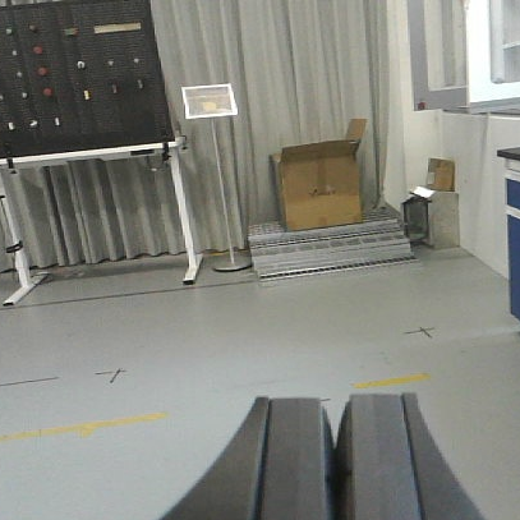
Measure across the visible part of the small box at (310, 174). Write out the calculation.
Real size ≈ 48.7 cm
Endpoints: (280, 174), (358, 174)
Size in the image = 358 − 280 = 78 px
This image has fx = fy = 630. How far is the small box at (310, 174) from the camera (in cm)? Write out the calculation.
Distance = focal length × real size ÷ size in the image = 630 × 48.7 ÷ 78 = 393.3 cm
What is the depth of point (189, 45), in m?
4.088
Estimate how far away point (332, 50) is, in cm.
426.9
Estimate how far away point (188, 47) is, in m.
4.090
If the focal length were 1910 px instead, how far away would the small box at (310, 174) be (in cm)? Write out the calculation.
Distance = focal length × real size ÷ size in the image = 1910 × 48.7 ÷ 78 = 1192.5 cm
